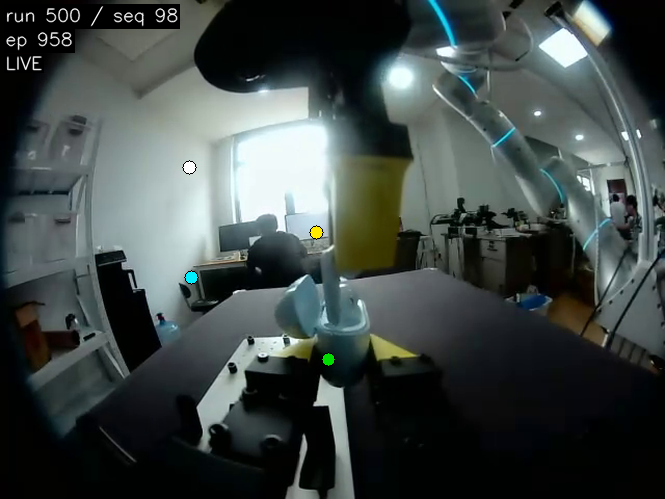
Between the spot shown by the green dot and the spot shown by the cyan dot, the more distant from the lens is the spot shown by the cyan dot.
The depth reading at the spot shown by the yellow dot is 249 centimetres.
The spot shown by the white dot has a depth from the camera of 202 centimetres.
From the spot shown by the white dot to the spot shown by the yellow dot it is 180 centimetres.
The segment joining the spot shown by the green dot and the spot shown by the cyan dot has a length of 256 centimetres.
